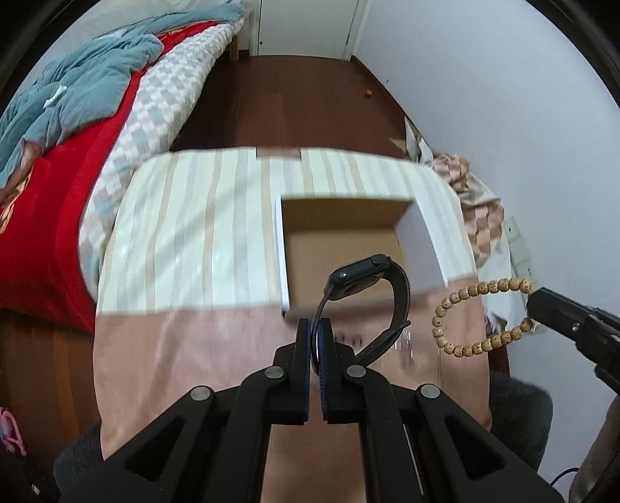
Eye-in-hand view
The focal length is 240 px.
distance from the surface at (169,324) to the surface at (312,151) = 0.340 metres
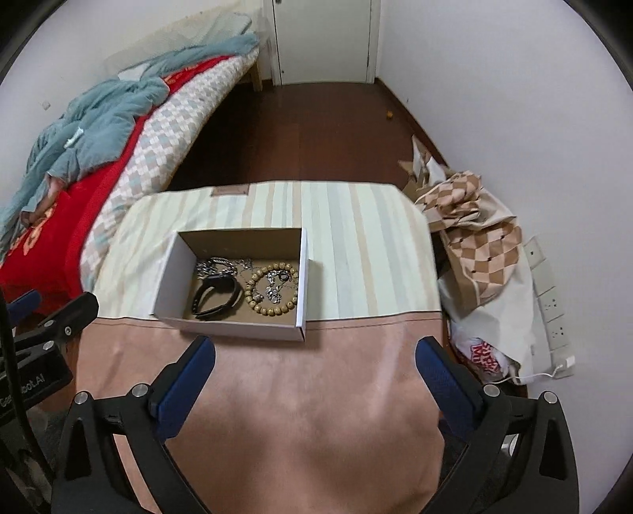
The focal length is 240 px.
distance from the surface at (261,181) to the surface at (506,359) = 1.168 metres
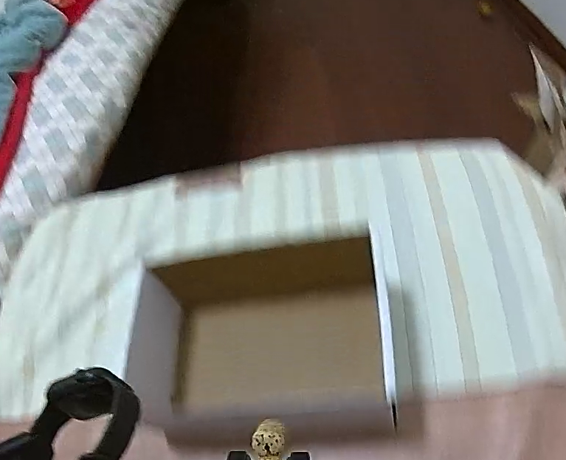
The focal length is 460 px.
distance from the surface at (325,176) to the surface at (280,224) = 0.067 metres
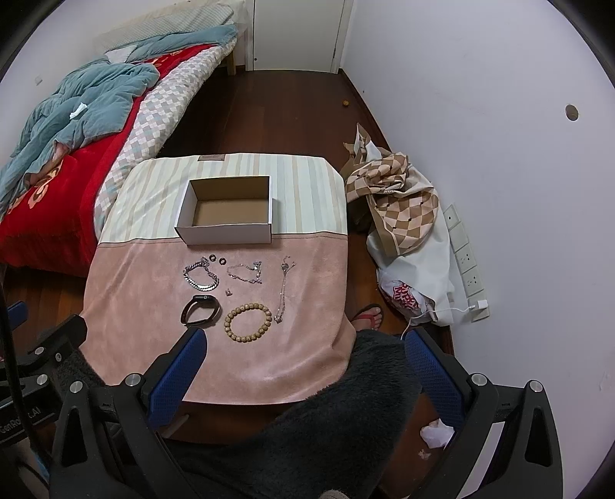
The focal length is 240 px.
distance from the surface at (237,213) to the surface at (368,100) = 1.538 metres
